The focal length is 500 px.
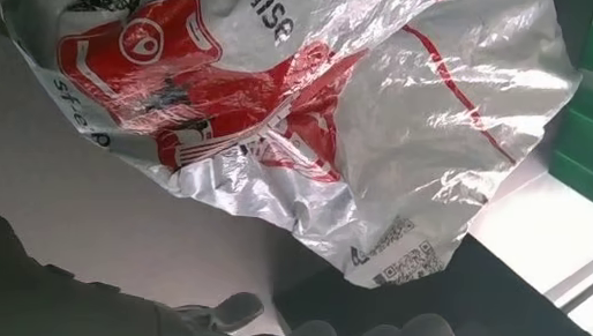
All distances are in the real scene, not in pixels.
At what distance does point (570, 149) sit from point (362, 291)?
0.806ft

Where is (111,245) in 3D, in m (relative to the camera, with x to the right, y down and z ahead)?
(-0.093, 0.039, 0.252)

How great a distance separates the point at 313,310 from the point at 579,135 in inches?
10.98

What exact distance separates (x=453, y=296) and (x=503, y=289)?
0.107 feet

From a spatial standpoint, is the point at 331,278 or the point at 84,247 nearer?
the point at 84,247

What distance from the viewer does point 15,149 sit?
0.202 metres

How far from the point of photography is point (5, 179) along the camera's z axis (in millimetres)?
206

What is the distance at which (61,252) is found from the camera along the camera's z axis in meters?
0.240

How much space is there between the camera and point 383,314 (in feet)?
1.047

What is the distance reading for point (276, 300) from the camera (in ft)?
1.128

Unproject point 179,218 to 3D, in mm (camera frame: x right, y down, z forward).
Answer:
(-61, 27, 264)

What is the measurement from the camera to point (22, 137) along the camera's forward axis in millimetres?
201

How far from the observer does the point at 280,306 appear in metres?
0.340

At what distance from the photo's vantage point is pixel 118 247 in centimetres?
25.5

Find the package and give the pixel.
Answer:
[315, 99]

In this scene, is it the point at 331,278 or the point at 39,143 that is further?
the point at 331,278
